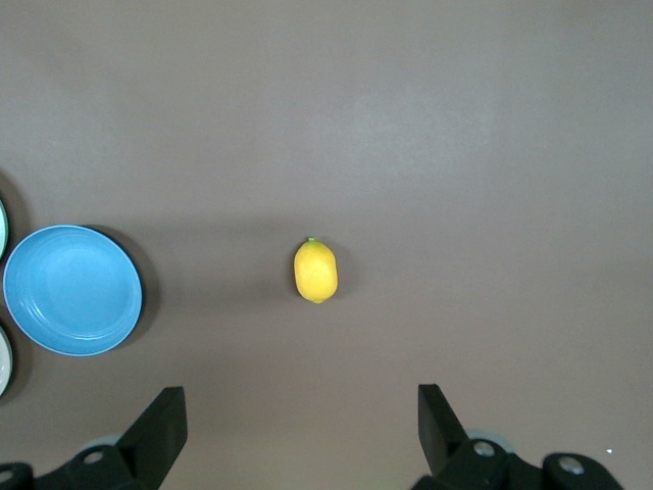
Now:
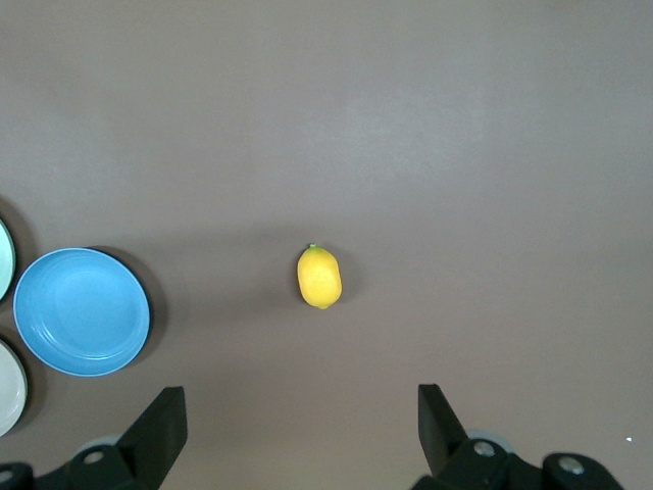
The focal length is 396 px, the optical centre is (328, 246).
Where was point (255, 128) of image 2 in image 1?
[261, 116]
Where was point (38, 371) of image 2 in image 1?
[24, 346]
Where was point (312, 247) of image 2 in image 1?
[311, 241]
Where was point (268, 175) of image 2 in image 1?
[271, 165]
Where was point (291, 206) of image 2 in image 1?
[292, 198]
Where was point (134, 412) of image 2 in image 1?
[119, 395]
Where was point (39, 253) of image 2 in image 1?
[32, 228]
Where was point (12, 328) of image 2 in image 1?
[1, 302]
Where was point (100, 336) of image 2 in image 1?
[90, 316]
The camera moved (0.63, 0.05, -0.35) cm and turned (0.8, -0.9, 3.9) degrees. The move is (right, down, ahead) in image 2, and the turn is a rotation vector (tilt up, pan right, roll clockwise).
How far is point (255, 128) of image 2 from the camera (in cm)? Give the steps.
Same point in image 1: (261, 116)
Lens distortion: small
Without the rotation = (261, 116) rotated by (-0.8, 0.9, -3.9) degrees = (259, 127)
Disparity in x = 259 - 255 = 4 px, too small to triangulate
Estimated depth: about 56.1 cm
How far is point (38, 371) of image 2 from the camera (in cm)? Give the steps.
Same point in image 1: (24, 346)
Lens distortion: small
Without the rotation = (24, 346) rotated by (-0.8, 0.9, -3.9) degrees = (40, 371)
Disparity in x = 40 - 38 = 2 px, too small to triangulate
Estimated depth: about 61.5 cm
